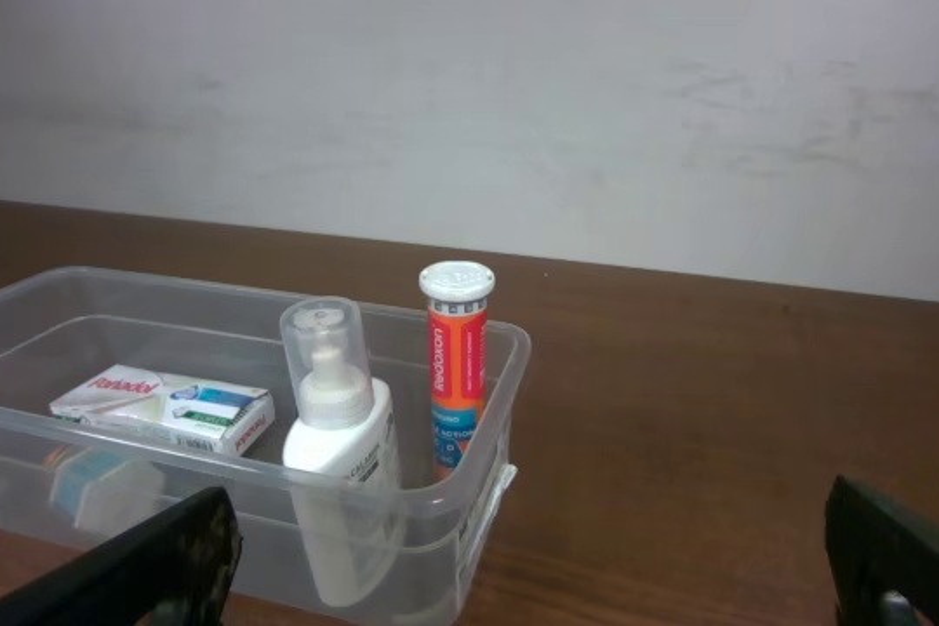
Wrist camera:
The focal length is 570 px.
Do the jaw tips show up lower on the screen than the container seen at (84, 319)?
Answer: yes
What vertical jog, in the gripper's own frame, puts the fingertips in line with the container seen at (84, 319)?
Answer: 87 mm down
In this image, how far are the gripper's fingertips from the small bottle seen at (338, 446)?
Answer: 149 mm
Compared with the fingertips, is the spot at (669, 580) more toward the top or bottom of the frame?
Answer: bottom
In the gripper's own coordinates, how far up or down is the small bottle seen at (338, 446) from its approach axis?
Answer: 72 mm down
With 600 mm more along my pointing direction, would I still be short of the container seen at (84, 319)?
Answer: no
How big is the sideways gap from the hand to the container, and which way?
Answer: 283 mm left
